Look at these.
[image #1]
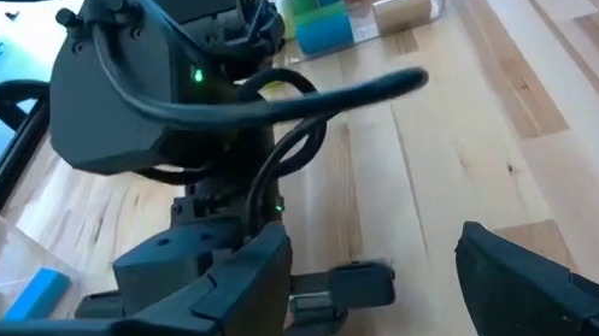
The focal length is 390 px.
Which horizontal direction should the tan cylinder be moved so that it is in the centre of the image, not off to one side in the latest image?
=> left
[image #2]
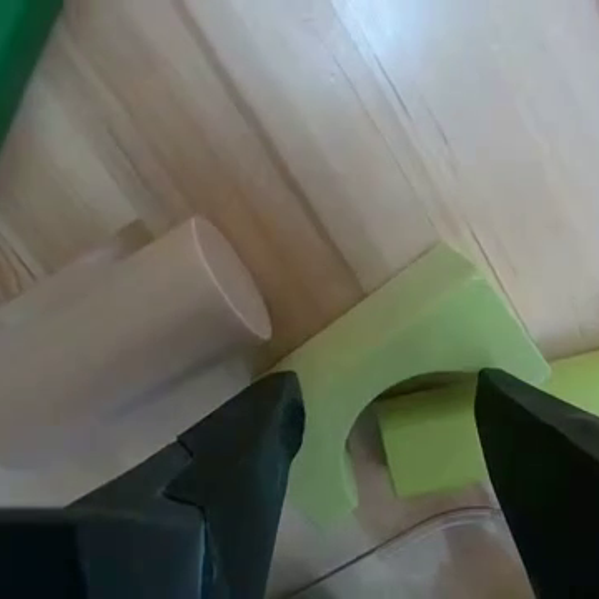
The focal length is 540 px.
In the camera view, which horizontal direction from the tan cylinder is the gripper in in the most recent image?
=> right
